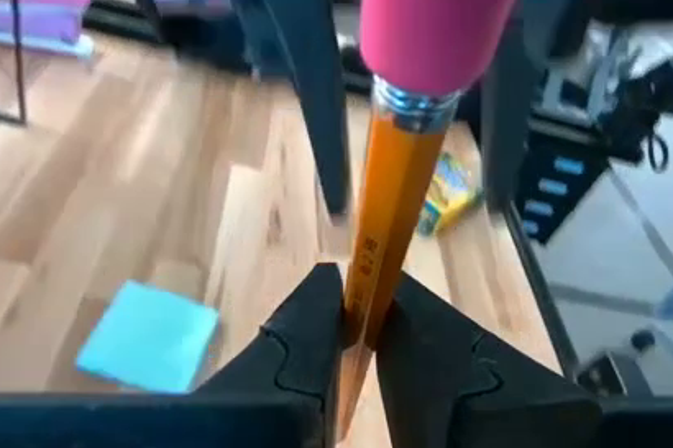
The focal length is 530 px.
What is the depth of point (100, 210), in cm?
46.4
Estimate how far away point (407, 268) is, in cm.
51.5
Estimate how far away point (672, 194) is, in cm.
269.1
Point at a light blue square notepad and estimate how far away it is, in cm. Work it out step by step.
Position in the image: (143, 350)
Endpoints: (100, 321), (203, 360)
Size in pixels = √((203 - 100)² + (360 - 321)²) = 110 px
True size ≈ 7.9 cm
Distance from the camera = focal length · true size / size in pixels = 530 · 7.9 / 110 = 38.1 cm
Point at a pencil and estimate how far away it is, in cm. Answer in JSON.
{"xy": [391, 225], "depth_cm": 7.2}
